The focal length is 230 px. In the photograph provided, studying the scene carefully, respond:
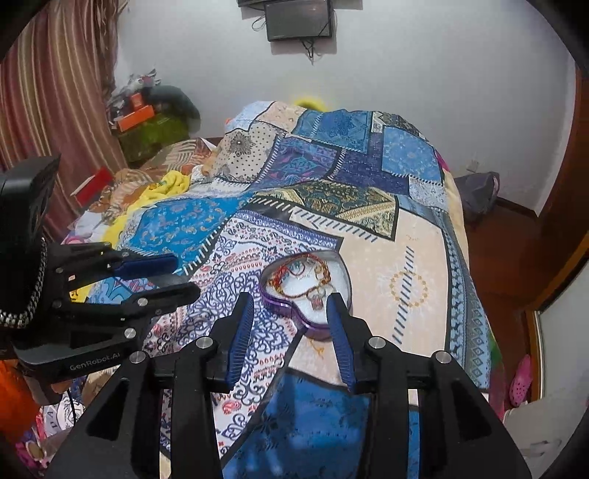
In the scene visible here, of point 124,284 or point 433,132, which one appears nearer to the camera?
point 124,284

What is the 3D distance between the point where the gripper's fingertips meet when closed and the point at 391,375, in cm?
7.8

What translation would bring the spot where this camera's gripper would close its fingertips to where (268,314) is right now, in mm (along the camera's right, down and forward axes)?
(-21, 41, 113)

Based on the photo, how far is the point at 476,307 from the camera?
0.734ft

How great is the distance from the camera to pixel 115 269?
139 millimetres

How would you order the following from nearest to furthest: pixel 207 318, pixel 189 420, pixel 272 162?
pixel 189 420 → pixel 207 318 → pixel 272 162

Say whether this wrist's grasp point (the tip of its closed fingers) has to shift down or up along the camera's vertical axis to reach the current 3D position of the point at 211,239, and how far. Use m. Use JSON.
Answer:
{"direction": "up", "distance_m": 0.042}

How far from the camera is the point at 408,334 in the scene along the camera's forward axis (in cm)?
21.4

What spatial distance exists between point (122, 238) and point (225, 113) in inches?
58.83

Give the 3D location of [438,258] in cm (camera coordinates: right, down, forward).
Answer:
(22.3, 2.2, 28.1)

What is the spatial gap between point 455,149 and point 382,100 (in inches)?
24.14

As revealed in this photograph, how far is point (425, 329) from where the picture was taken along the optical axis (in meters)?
0.21

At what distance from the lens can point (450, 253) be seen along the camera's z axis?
289mm

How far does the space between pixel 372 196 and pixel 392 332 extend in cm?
24.1

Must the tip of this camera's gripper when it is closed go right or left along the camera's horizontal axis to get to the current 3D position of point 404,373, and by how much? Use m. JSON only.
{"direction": "right", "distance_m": 0.038}

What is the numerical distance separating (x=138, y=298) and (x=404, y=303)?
26.9 cm

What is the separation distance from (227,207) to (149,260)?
24.5 centimetres

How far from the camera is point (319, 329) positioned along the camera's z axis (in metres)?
0.20

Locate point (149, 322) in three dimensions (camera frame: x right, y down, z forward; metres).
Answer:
(-0.083, 0.048, 0.113)

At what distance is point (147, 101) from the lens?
1.16m

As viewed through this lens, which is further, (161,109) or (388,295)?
(161,109)

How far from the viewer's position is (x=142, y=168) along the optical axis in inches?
42.71

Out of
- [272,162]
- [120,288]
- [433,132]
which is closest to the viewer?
[120,288]

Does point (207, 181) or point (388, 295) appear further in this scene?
point (207, 181)

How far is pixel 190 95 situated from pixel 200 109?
15.2 centimetres

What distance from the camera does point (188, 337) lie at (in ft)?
0.70

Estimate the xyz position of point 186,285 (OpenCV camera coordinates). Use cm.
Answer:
(-7.1, 2.9, 14.8)
